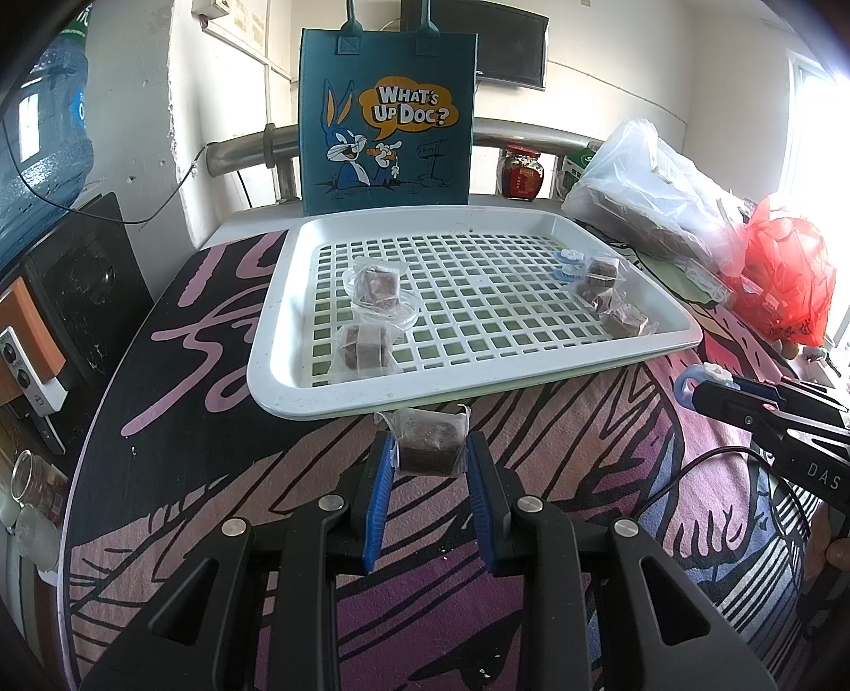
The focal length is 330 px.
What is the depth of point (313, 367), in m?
0.180
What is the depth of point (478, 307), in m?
0.231
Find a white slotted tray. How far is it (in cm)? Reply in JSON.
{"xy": [497, 325], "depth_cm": 21.7}
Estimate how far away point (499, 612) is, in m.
0.098
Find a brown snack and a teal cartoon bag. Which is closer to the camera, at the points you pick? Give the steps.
Brown snack: pixel (376, 286), depth ≈ 19.8 cm
Teal cartoon bag: pixel (385, 104), depth ≈ 35.9 cm
Comparison: 19.8 < 35.9
Closer: brown snack
